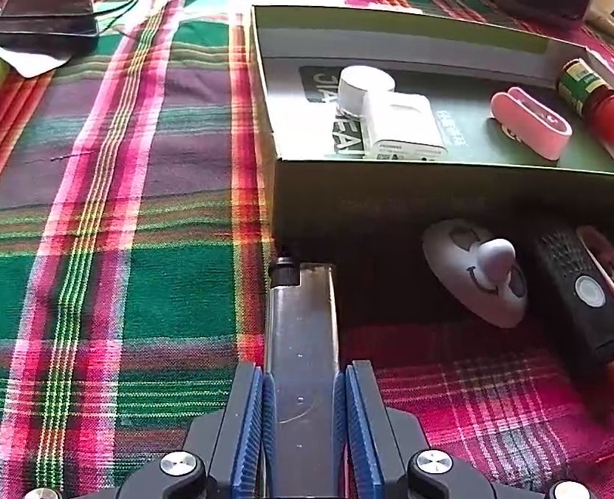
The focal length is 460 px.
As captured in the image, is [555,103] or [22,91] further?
[555,103]

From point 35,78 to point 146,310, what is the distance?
0.196 metres

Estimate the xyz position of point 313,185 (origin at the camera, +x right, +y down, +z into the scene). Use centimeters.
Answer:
(0.2, -2.1, 14.6)

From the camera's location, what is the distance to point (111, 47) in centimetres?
26.1

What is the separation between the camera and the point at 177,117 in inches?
8.35

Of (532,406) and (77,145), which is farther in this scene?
(77,145)

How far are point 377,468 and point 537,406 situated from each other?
0.277ft

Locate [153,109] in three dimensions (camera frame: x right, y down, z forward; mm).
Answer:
(-78, -72, 216)

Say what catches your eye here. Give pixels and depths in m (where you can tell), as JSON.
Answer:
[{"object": "clear lighter", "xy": [302, 341]}, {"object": "white bottle", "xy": [362, 89], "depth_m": 0.205}, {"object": "phone", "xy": [46, 12], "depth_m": 0.258}, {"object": "pink clip", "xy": [533, 123], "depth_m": 0.217}, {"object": "green box", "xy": [485, 193], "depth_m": 0.158}, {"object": "white smiley toy", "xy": [478, 274], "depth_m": 0.139}]

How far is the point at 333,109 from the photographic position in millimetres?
224

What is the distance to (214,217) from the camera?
0.170m

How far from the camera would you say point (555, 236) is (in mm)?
154

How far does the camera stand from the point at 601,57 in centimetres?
38.1

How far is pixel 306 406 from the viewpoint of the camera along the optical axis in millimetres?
112

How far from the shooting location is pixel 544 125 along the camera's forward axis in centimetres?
21.1

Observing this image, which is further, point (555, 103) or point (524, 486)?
point (555, 103)

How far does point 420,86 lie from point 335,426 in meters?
0.209

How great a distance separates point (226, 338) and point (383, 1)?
347 mm
